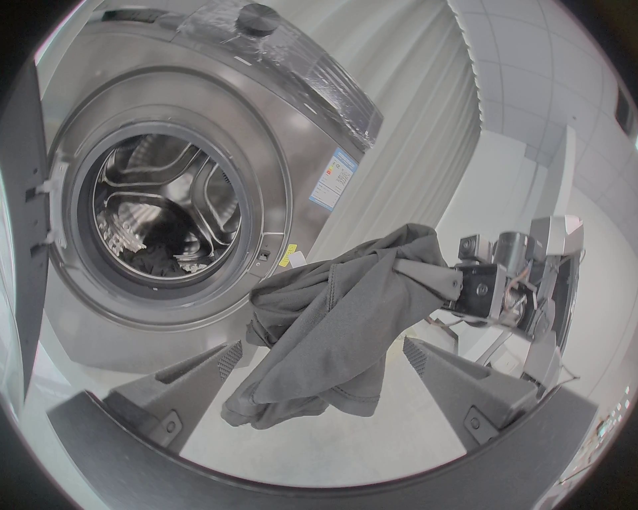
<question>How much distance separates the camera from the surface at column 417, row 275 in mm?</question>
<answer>137 millimeters</answer>
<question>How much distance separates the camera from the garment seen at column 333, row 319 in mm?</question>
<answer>126 millimeters</answer>
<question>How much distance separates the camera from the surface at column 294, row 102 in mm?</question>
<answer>198 millimeters</answer>
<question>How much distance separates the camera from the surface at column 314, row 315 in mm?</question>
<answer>141 millimeters</answer>
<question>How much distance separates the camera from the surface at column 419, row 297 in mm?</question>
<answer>137 millimeters</answer>
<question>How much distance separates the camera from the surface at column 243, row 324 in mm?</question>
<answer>388 millimeters</answer>
